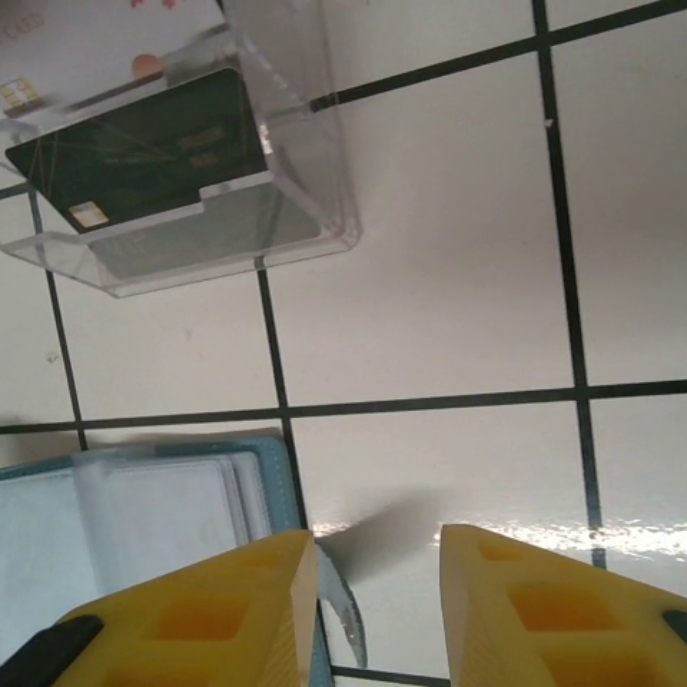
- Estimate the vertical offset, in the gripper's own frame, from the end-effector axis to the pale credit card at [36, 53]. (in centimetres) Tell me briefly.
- It's 7.7 cm up in the gripper's frame.
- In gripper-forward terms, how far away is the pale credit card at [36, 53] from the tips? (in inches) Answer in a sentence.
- Along where the gripper points, the separation between its tips and the pale credit card at [36, 53] is 4.3 in.
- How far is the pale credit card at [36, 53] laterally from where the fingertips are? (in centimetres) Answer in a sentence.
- Laterally, the pale credit card at [36, 53] lies away from the gripper tips by 9.4 cm to the left.
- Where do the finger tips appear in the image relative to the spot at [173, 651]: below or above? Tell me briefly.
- The finger tips appear above the spot at [173, 651] in the image.
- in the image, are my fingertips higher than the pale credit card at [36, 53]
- No.
